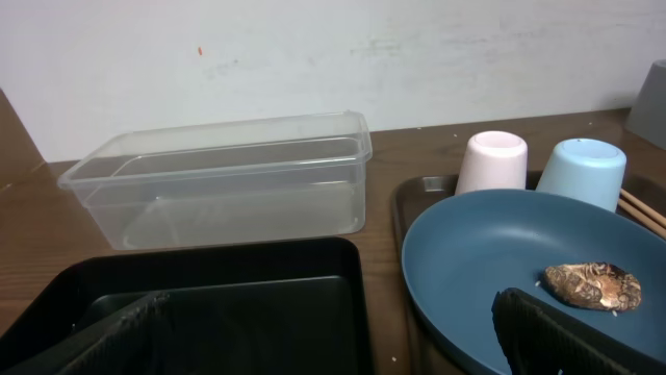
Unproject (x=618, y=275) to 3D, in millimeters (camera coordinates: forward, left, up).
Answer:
(257, -217, -67)

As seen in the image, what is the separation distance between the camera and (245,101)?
1.880ft

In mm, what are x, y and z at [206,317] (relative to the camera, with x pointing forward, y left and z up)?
(292, 113, -112)

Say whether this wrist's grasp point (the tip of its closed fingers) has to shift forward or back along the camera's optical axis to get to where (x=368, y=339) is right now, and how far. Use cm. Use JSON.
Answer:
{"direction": "forward", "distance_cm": 13.9}

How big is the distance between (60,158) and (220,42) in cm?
37.5

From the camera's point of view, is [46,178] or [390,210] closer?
[390,210]

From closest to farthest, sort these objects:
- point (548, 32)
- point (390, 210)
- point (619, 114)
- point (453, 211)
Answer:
point (453, 211)
point (390, 210)
point (548, 32)
point (619, 114)

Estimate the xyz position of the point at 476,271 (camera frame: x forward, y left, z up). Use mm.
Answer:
(302, -125, -74)

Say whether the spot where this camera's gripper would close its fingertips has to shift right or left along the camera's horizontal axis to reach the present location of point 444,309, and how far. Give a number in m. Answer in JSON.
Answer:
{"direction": "right", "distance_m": 0.088}

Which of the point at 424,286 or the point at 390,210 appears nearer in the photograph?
the point at 424,286

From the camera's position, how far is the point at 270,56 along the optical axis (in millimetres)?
539

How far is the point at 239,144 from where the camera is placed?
1.473ft

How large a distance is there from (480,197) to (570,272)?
0.095 metres

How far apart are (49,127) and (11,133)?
0.184 ft

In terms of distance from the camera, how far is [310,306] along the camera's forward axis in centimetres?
29.3

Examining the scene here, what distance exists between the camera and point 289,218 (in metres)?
0.365

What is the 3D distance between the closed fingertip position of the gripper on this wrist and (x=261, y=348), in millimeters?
199

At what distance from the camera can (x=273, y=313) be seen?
290 mm

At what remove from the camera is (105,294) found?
32.3cm

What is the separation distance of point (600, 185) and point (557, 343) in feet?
0.977

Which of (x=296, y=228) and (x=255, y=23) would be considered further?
(x=255, y=23)

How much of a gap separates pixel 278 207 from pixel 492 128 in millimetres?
418

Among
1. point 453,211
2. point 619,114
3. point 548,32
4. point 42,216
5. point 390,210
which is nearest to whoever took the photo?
point 453,211

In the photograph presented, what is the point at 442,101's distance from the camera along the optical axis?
59.1cm

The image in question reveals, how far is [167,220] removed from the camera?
1.179 ft

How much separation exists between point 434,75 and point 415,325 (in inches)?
17.19

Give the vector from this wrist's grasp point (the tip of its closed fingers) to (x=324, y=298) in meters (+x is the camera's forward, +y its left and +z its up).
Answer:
(0.205, 0.010, -0.064)
